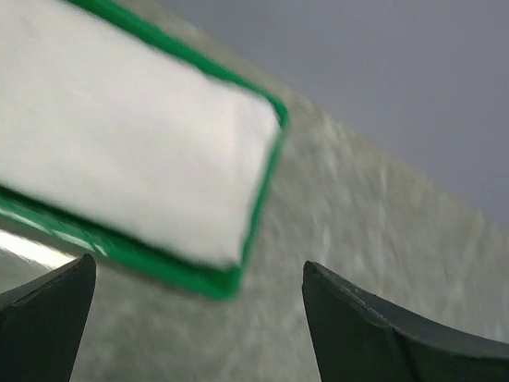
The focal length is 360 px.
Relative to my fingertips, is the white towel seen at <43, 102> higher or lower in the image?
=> Higher
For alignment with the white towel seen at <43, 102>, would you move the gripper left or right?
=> Left
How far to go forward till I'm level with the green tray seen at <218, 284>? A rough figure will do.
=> 12 centimeters
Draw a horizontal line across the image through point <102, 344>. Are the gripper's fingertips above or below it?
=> Above
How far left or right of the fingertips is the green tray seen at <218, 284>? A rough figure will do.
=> 1 centimeter right
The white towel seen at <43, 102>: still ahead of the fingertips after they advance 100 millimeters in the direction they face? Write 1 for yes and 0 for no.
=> 1
